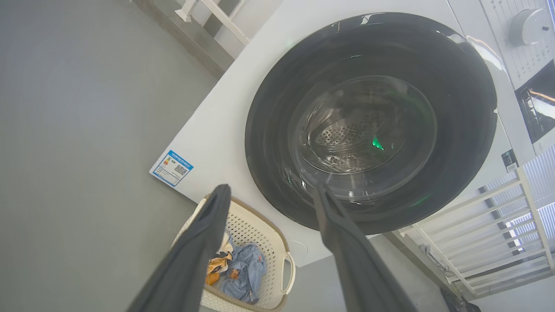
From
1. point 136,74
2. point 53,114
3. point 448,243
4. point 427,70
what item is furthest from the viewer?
point 448,243

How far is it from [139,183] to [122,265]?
0.631ft

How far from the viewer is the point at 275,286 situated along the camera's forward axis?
52.2 centimetres

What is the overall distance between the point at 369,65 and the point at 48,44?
2.701 feet

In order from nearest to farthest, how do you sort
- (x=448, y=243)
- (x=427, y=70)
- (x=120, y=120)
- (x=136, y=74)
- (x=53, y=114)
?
(x=427, y=70), (x=53, y=114), (x=120, y=120), (x=136, y=74), (x=448, y=243)

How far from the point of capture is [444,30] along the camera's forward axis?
1.057ft

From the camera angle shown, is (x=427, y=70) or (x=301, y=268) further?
(x=301, y=268)

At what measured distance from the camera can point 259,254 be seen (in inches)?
22.71

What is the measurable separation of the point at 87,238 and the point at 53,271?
7.0 centimetres

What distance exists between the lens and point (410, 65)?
36.1 cm

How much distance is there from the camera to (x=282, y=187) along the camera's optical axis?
19.41 inches

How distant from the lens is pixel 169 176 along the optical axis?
1.782 feet

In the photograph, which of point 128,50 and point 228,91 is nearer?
point 228,91

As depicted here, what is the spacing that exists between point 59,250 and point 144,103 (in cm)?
47.4

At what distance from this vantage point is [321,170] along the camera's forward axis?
538 millimetres

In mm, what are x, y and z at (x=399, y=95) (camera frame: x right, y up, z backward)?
(237, 104, -410)

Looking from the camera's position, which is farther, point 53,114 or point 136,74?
point 136,74

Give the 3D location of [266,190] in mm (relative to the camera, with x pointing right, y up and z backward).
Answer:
(-21, -94, -496)

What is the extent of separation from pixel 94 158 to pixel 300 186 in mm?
481

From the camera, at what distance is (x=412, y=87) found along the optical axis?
391mm

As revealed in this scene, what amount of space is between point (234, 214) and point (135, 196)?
242 millimetres

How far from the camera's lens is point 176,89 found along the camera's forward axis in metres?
0.85

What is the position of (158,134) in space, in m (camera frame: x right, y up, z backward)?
(-0.362, 0.047, -0.663)
